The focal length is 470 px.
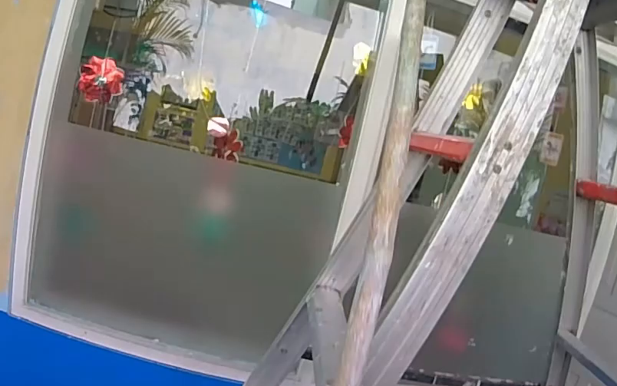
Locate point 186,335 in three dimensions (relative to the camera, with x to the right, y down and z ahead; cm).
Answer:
(-32.0, 38.4, 118.8)

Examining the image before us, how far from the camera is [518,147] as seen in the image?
43.8cm

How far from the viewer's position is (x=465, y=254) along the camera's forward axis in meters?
0.45

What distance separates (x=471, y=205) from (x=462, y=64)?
36.5cm

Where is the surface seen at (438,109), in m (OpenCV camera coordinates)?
(0.210, -0.132, 0.733)

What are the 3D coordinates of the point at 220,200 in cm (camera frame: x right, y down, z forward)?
(-23.7, 2.1, 126.1)

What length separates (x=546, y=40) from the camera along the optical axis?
0.43 metres

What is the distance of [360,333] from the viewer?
350 mm

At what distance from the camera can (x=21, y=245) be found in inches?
41.09

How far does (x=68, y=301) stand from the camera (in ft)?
3.67

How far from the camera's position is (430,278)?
0.44 m

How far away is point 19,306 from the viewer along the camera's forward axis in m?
1.07

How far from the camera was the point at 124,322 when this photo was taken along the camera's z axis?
3.758 feet
